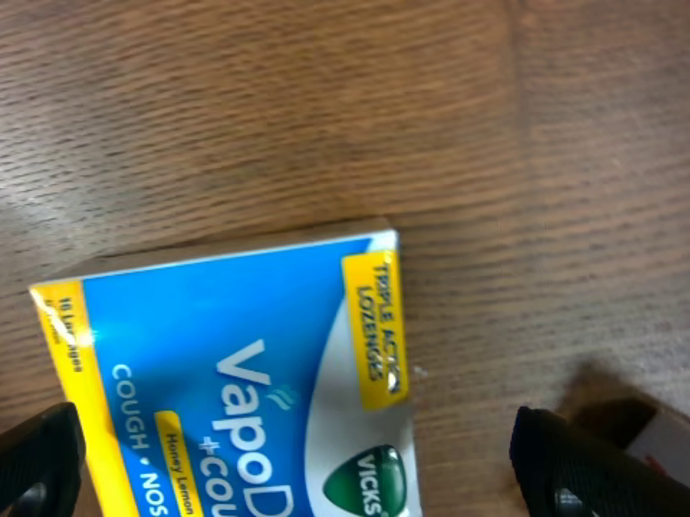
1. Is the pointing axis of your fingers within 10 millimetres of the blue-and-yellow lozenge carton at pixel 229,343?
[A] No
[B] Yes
A
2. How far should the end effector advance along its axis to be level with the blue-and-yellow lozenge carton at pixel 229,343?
11 millimetres
